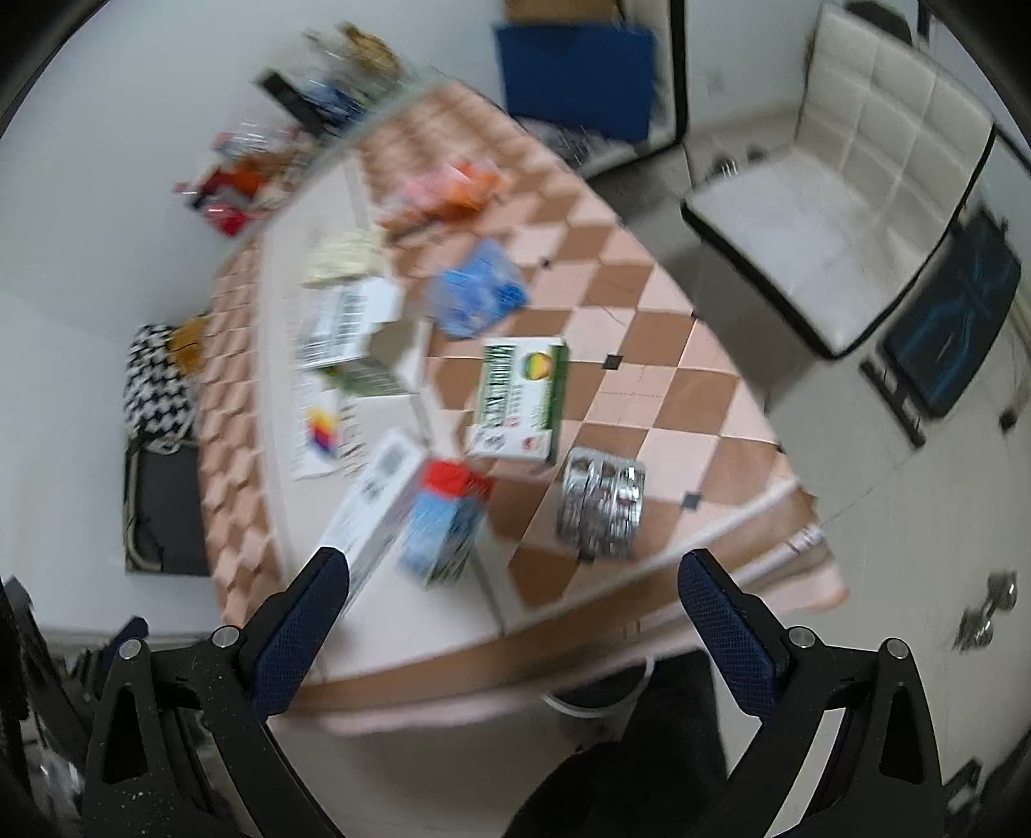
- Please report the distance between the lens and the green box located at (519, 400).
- Roughly 29.4 centimetres
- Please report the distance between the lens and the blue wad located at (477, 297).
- Roughly 32.5 centimetres
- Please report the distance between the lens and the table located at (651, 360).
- Roughly 28.2 centimetres
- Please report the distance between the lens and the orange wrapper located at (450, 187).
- Roughly 35.6 centimetres
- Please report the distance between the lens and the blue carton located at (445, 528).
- Roughly 26.8 centimetres
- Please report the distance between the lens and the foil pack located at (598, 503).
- Roughly 27.3 centimetres
